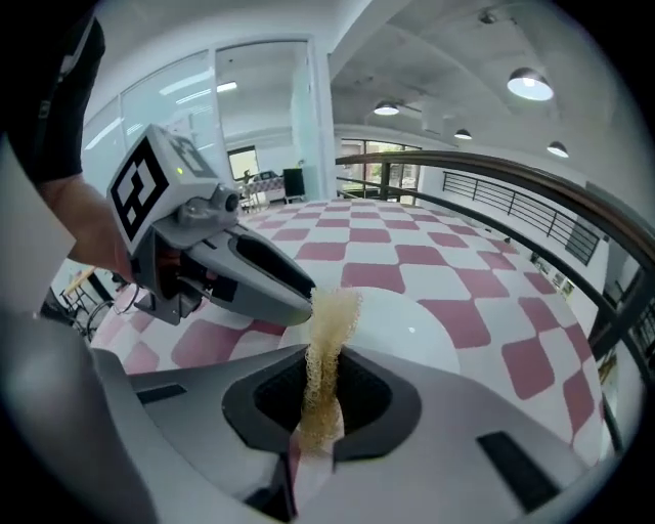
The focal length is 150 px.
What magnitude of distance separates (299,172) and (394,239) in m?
2.51

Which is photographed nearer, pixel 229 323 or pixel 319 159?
pixel 229 323

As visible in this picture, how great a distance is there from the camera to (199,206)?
0.302ft

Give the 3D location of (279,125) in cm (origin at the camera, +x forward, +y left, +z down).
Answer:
(284.1, 115.0, -336.4)

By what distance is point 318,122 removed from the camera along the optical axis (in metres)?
1.14

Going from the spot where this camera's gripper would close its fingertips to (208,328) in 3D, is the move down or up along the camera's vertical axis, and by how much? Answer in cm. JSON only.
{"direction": "down", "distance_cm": 2.3}

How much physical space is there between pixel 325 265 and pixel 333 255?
0.03m

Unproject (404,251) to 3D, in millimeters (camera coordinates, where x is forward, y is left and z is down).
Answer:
(255, -137, -25)

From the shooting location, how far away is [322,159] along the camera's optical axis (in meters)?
1.35

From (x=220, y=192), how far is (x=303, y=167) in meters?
2.39

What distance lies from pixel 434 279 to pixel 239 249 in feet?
0.81

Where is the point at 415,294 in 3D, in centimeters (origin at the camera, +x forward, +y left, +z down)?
(17.5, -10.9, 3.6)

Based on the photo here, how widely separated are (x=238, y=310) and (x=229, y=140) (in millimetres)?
4829

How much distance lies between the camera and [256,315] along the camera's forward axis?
10.7 cm

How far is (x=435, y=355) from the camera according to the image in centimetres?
10.8

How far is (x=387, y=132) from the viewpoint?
3487mm

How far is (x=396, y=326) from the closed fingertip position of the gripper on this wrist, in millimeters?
81

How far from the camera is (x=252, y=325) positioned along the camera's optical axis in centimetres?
15.5

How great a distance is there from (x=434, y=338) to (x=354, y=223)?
30.9 cm

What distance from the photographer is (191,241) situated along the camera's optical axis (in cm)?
7.9

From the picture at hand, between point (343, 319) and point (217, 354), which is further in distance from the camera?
point (217, 354)

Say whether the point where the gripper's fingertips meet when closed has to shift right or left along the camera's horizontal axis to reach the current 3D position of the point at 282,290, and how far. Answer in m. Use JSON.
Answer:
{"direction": "left", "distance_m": 0.028}

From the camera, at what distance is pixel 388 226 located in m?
0.35

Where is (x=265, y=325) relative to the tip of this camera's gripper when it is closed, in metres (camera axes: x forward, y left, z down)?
(0.048, 0.061, 0.013)

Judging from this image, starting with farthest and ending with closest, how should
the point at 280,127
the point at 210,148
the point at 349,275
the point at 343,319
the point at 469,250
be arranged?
the point at 280,127
the point at 210,148
the point at 469,250
the point at 349,275
the point at 343,319

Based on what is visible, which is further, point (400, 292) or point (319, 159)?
point (319, 159)

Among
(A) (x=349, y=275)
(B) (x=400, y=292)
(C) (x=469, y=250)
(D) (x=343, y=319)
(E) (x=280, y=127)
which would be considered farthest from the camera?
(E) (x=280, y=127)
